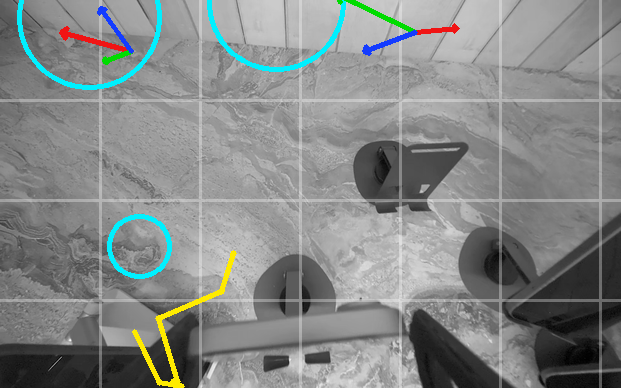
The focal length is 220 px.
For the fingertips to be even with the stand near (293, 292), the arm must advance 90 millimeters.
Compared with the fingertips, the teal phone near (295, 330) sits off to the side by 2 millimeters left.
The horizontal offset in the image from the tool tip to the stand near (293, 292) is 8 millimeters left.
